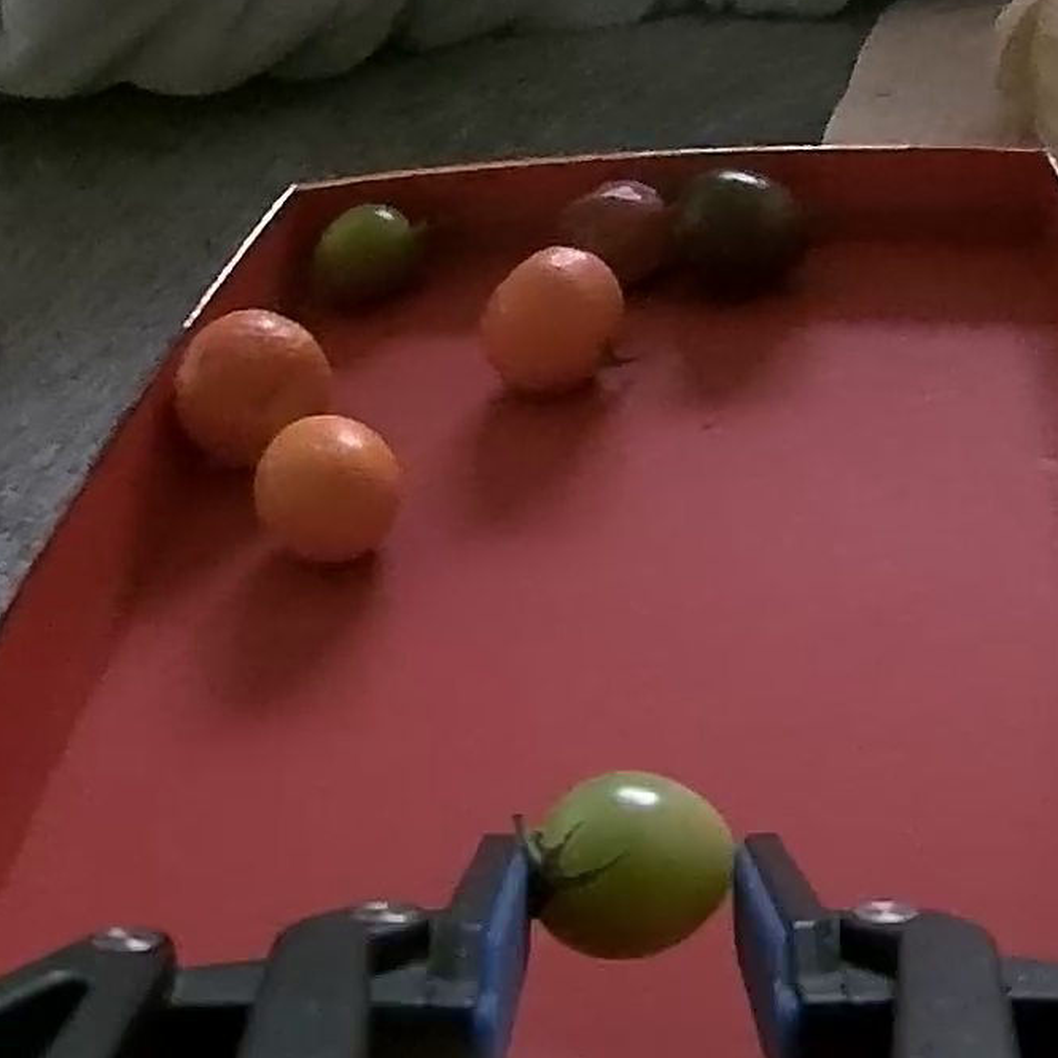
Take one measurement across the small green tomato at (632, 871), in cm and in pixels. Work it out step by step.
Physical span ≈ 2.5 cm
Edge pixels: (632, 772), (632, 958)
Apparent span = 958 - 772 = 186 px
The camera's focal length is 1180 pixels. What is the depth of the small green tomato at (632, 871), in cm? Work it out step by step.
Distance from the camera = focal length · physical span / apparent span = 1180 · 2.5 / 186 = 15.9 cm
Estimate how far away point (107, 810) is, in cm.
22.2
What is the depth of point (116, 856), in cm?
21.4
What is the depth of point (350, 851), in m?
0.212
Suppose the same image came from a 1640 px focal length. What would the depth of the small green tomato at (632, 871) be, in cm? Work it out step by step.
Distance from the camera = focal length · physical span / apparent span = 1640 · 2.5 / 186 = 22.0 cm
